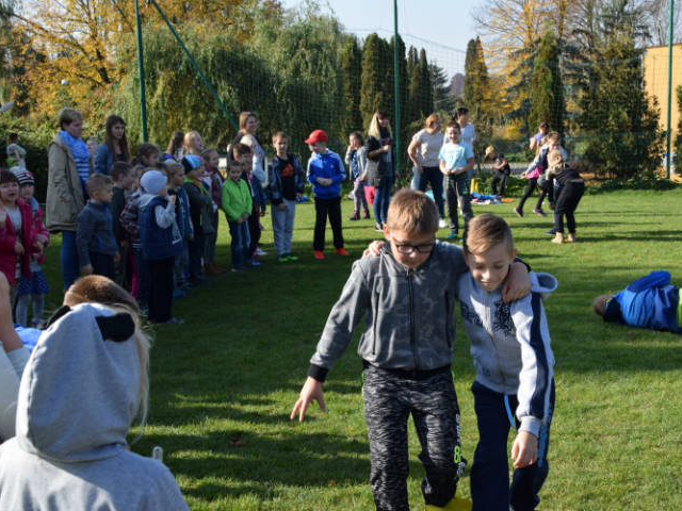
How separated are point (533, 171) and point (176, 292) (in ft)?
31.4

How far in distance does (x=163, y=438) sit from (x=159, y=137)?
1894 cm

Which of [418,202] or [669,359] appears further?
[669,359]

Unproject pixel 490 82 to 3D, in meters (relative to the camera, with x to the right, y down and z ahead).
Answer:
(8.75, -10.12, 39.65)

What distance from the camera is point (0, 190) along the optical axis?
601 centimetres

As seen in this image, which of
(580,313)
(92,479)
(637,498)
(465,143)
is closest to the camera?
(92,479)

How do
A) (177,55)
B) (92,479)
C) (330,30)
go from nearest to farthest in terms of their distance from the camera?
(92,479) < (177,55) < (330,30)

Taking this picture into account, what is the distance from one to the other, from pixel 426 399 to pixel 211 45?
69.6ft

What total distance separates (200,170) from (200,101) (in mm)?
13697

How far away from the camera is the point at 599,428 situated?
4286 mm

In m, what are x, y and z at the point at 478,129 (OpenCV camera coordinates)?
(5.92, -5.42, 29.14)

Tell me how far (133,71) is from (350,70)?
10408 mm

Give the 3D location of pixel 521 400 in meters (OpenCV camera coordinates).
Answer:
(0.73, 0.59, 2.74)

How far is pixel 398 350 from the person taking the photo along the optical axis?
307cm

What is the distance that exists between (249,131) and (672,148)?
15800 millimetres

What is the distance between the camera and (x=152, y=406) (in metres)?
4.93

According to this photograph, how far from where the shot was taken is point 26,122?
26.2 meters

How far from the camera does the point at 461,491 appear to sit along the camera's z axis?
12.2ft

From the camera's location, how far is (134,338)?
174cm

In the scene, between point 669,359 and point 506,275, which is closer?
point 506,275

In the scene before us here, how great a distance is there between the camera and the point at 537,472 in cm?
302

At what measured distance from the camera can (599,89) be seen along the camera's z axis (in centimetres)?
2186

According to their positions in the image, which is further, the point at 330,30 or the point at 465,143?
the point at 330,30
